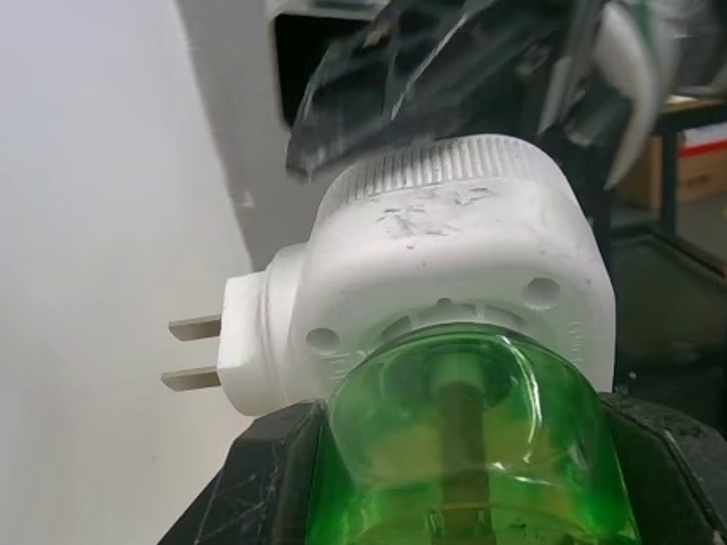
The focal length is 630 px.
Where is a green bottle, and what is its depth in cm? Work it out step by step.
Position in the image: (472, 529)
Opposite edges: (313, 489), (624, 489)
Span in the image = 624 − 313 = 311 px
Actual span ≈ 3.9 cm
Depth = focal length × actual span / span in the image = 630 × 3.9 / 311 = 7.9 cm
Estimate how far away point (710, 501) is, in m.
0.07
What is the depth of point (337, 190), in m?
0.11
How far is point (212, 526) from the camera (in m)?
0.07
